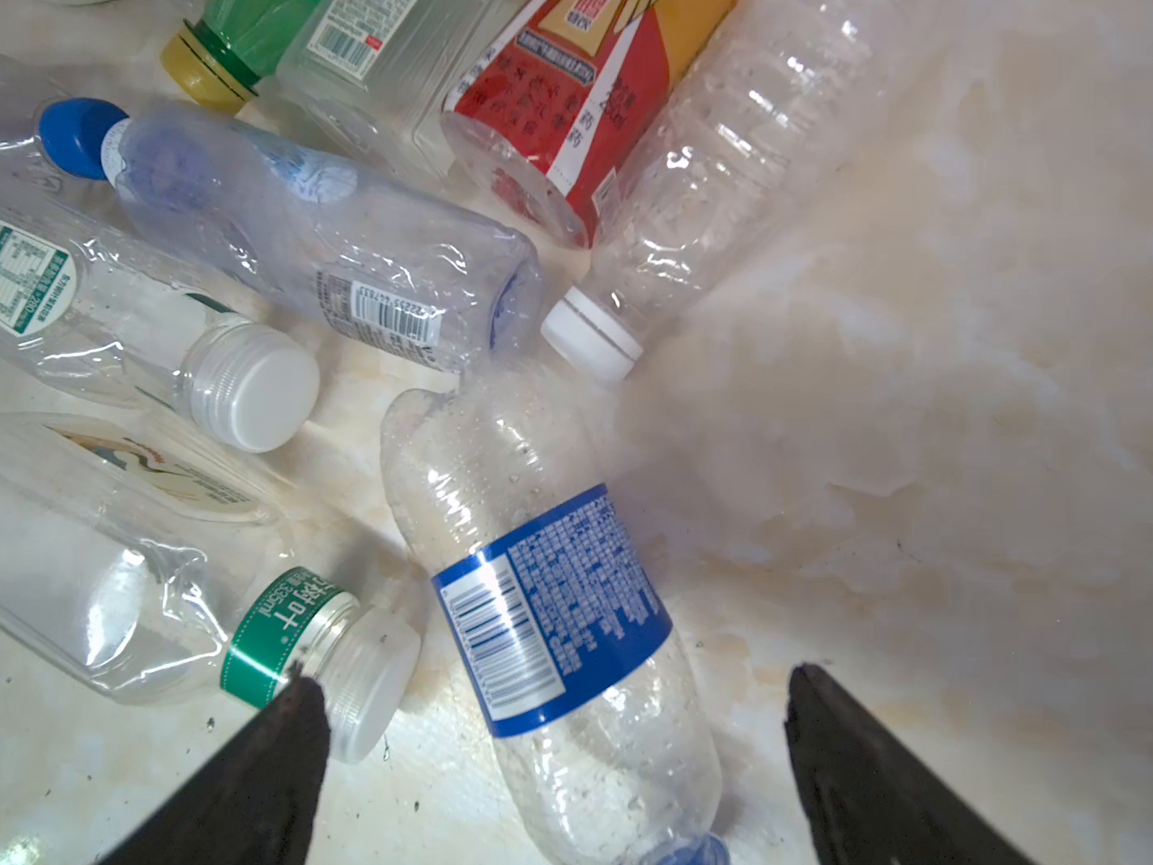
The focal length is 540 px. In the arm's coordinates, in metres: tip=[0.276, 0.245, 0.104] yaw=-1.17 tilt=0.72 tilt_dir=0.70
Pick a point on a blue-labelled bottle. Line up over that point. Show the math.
Blue-labelled bottle: at (558, 598)
Where the gripper would land: (588, 647)
Gap right in the image ≈ -0.007 m
Gap up in the image ≈ 0.011 m
Image right, in the arm's axes = (cos(yaw), sin(yaw)) = (cos(-1.17), sin(-1.17)) = (0.390, -0.921)
Image up, in the arm's axes = (-sin(yaw), cos(yaw)) = (0.921, 0.390)
Move = gap right * image right + gap up * image up = -0.007 * (0.390, -0.921) + 0.011 * (0.921, 0.390) = (0.007, 0.011) m
Goal = tip + move = (0.276, 0.245) + (0.007, 0.011) = (0.283, 0.256) m
Distance to move = sqrt(0.007^2 + 0.011^2) = 0.013 m
Lined up to begin with (within 0.02 m)? 0.013 < 0.02, so yes
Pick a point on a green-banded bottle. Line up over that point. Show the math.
Green-banded bottle: at (138, 564)
Where the gripper would land: (588, 647)
Gap right in the image ≈ -0.138 m
Gap up in the image ≈ 0.016 m
Image right, in the arm's axes = (cos(yaw), sin(yaw)) = (cos(-1.17), sin(-1.17)) = (0.390, -0.921)
Image up, in the arm's axes = (-sin(yaw), cos(yaw)) = (0.921, 0.390)
Move = gap right * image right + gap up * image up = -0.138 * (0.390, -0.921) + 0.016 * (0.921, 0.390) = (-0.039, 0.133) m
Goal = tip + move = (0.276, 0.245) + (-0.039, 0.133) = (0.237, 0.378) m
Distance to move = sqrt((-0.039)^2 + 0.133^2) = 0.139 m
Lined up to begin with (within 0.02 m)? 0.139 >= 0.02, so no
